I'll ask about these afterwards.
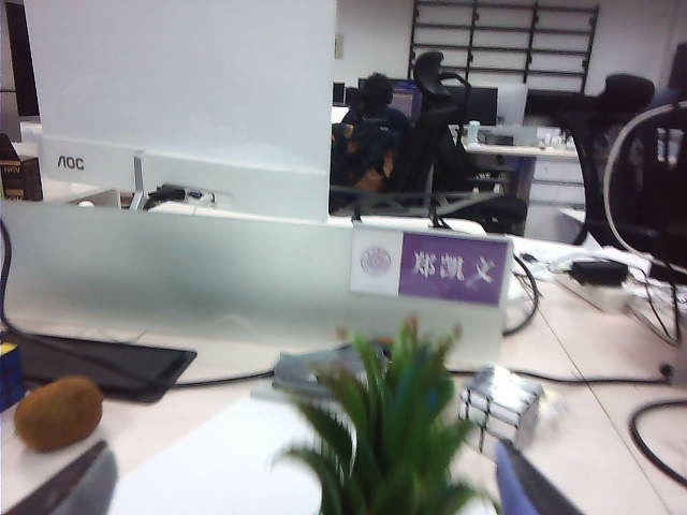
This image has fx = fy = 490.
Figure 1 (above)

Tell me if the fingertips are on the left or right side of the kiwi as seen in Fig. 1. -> Right
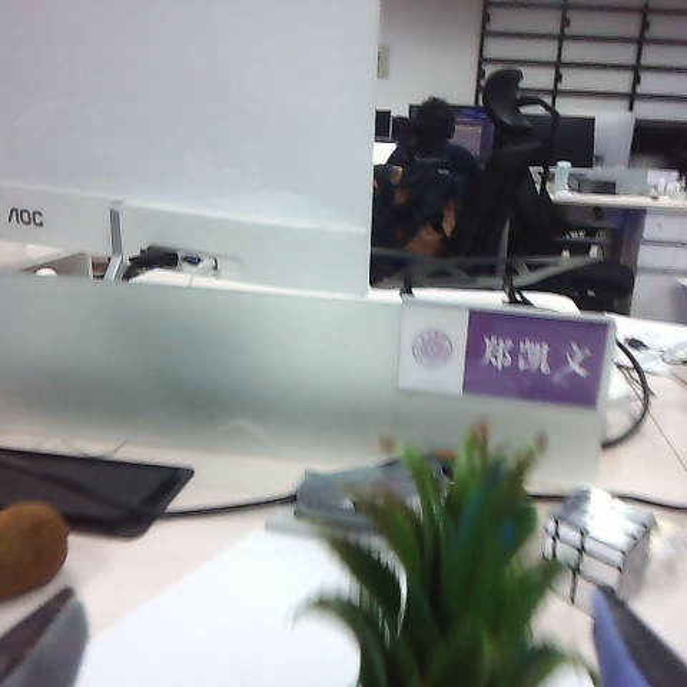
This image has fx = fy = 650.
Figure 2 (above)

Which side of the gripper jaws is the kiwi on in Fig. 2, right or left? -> Left
